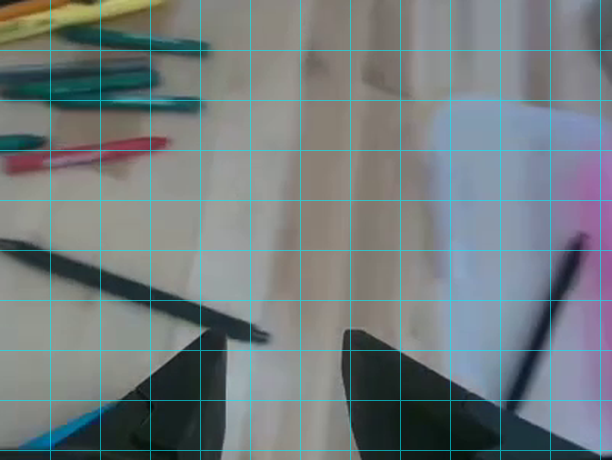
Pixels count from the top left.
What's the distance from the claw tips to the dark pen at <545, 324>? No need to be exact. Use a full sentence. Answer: The dark pen at <545, 324> lies roughly 0.28 meters from the fingertips.
